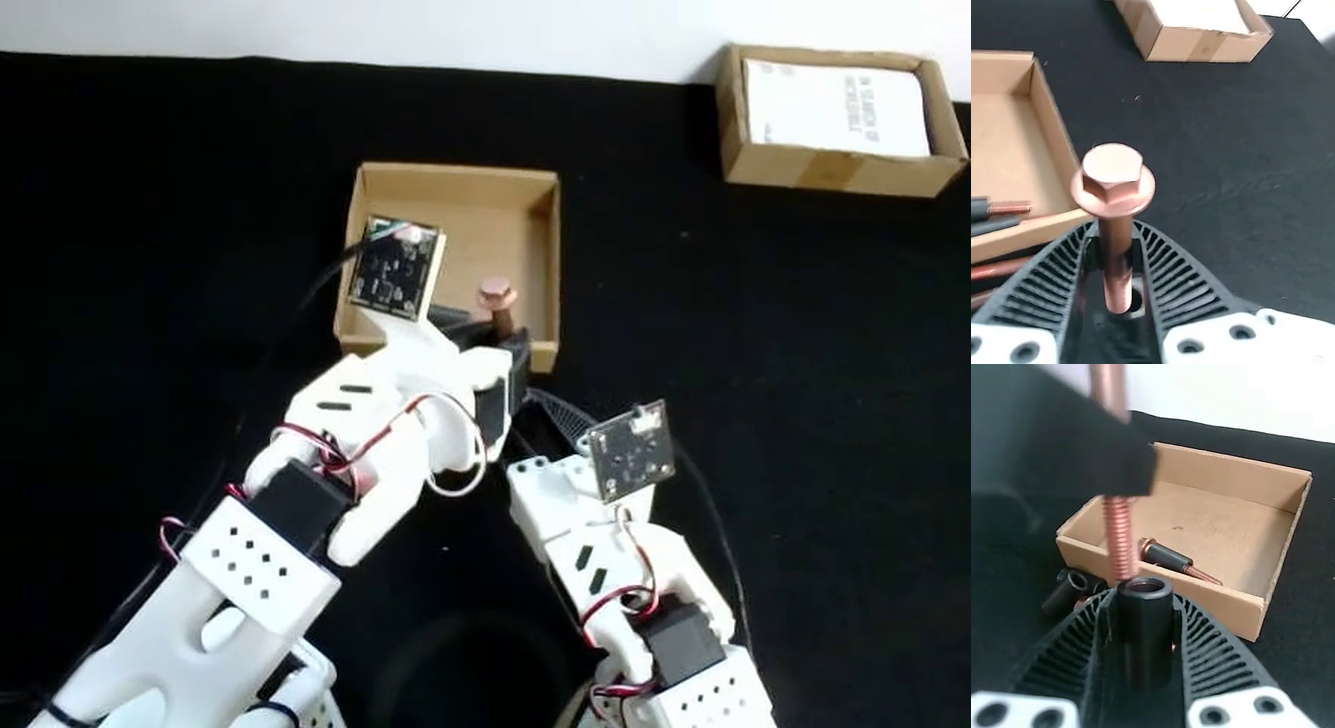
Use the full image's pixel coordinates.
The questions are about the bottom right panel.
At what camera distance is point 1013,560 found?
294mm

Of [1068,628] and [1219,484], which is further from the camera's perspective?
[1219,484]

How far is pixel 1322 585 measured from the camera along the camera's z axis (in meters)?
0.250

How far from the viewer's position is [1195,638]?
0.102 metres

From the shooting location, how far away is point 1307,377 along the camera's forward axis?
0.381 m

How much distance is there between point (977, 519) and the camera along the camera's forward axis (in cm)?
33.7

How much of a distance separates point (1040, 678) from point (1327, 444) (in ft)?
1.374

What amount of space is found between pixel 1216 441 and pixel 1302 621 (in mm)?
264

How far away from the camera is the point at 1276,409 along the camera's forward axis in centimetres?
41.3

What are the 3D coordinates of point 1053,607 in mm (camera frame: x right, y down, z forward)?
(-69, 42, 241)

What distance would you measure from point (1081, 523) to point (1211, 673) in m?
0.204

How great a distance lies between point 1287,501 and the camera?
1.007 ft

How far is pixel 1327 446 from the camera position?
1.295 feet

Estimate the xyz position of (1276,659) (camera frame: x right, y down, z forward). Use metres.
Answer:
(0.078, 0.071, 0.212)

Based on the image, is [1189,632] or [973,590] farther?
[973,590]

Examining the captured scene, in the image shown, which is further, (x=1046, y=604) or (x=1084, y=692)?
(x=1046, y=604)

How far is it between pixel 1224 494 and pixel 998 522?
219mm
